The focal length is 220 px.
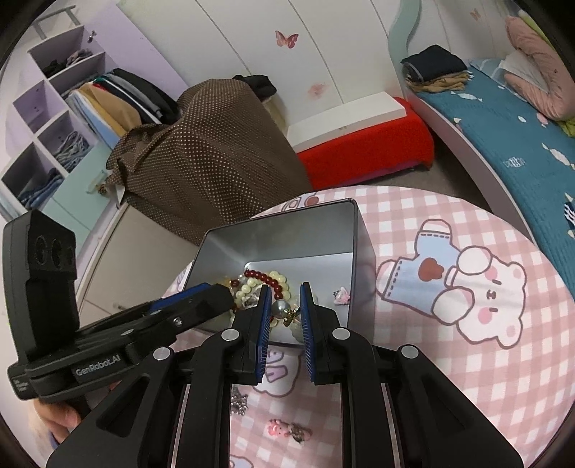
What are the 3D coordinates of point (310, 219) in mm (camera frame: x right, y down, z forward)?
(20, -15, 164)

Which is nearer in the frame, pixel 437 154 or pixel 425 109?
pixel 425 109

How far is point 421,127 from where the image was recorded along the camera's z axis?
2.700 feet

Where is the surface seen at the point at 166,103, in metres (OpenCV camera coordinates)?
(-0.657, -0.765, 0.954)

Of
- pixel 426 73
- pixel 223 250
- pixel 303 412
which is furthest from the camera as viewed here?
pixel 426 73

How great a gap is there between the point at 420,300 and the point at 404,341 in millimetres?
33

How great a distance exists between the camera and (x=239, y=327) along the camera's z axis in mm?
85

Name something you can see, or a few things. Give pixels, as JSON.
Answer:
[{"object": "pearl earring", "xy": [282, 309]}]

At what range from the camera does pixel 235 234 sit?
204 mm

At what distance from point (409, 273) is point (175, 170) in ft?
2.342

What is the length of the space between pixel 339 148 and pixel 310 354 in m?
1.065

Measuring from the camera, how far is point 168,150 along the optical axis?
1.909 ft

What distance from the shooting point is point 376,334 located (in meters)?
0.144

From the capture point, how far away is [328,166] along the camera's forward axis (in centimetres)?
107.3

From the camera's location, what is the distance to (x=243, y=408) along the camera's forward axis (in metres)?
0.155

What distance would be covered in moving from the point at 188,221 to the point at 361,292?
910 millimetres

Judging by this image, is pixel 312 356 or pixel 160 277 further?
pixel 160 277

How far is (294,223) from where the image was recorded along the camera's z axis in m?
0.172
